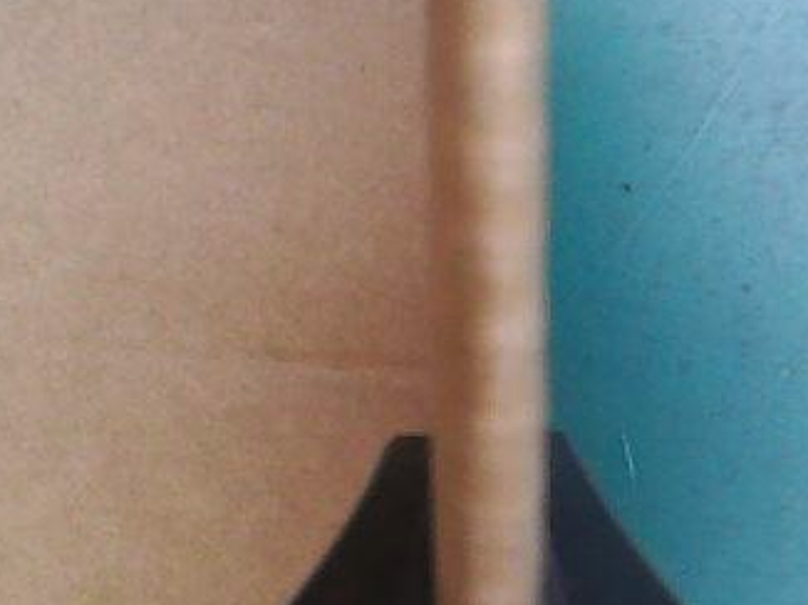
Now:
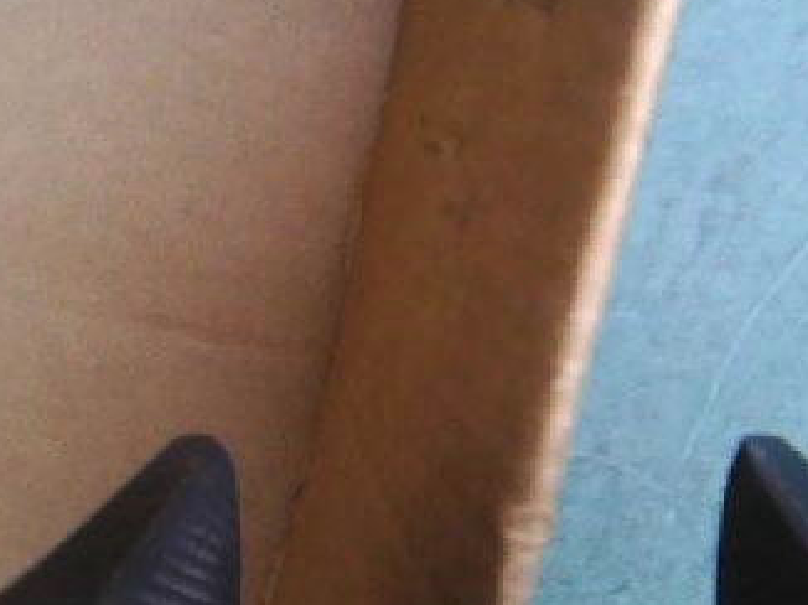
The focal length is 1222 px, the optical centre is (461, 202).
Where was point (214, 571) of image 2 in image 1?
on the gripper
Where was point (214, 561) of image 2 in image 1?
on the gripper
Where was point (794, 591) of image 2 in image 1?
on the gripper
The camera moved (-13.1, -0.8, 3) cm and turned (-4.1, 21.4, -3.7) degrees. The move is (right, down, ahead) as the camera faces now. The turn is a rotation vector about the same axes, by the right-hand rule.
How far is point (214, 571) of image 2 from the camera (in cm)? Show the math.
Match in image 1: it moves with the camera, so can't triangulate
Depth ≈ 11.0 cm
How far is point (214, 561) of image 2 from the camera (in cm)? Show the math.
Match in image 1: it moves with the camera, so can't triangulate
Depth ≈ 10.9 cm
